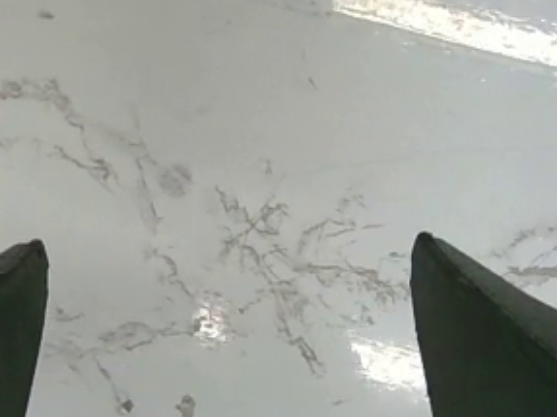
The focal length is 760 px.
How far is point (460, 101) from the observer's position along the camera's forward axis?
12.06 inches

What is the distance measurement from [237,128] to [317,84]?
0.120ft

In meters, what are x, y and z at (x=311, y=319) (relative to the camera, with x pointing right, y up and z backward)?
(0.013, -0.044, -0.313)

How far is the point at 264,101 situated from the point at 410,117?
0.06 meters

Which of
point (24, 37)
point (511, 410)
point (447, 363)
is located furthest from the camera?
point (24, 37)

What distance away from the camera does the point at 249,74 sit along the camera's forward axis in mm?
303

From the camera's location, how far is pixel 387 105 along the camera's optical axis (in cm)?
30.6

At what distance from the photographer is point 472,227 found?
1.020 ft

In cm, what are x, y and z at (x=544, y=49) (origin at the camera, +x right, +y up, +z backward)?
(10.5, 6.4, -30.5)

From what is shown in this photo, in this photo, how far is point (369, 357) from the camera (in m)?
0.32

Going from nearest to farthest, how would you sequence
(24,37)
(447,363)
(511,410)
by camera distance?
1. (511,410)
2. (447,363)
3. (24,37)

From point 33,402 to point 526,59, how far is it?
0.800 feet

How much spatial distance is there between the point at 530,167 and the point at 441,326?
7.67 inches

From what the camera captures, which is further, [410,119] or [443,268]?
[410,119]

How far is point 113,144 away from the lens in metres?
0.30

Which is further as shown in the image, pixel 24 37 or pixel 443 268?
pixel 24 37

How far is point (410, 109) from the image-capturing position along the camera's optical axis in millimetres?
306

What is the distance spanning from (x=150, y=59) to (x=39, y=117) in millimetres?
51

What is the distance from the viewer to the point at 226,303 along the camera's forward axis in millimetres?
311

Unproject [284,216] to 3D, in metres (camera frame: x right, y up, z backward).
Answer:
(0.002, -0.003, -0.309)

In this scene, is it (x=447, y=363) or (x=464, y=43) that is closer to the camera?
(x=447, y=363)

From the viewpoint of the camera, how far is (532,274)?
31.3 centimetres

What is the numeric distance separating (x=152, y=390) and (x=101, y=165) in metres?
0.09
